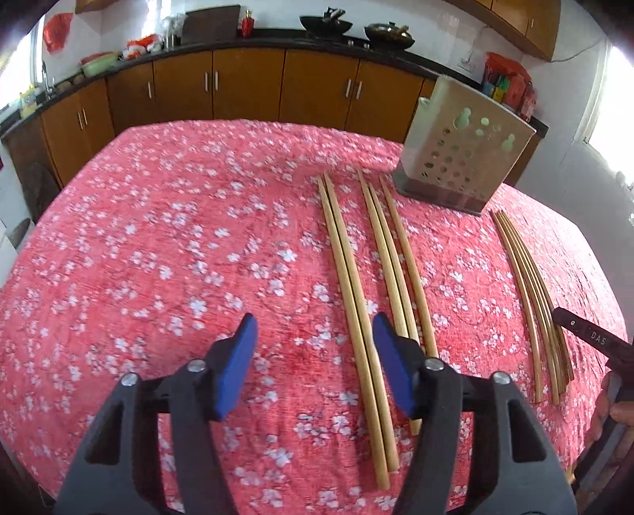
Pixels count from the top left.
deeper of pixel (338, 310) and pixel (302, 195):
Pixel (302, 195).
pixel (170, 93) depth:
960 millimeters.
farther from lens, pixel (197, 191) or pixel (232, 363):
Pixel (197, 191).
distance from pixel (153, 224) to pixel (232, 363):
163 millimeters.
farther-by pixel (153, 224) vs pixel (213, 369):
104 millimeters.
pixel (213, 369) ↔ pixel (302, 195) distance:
185 millimeters.
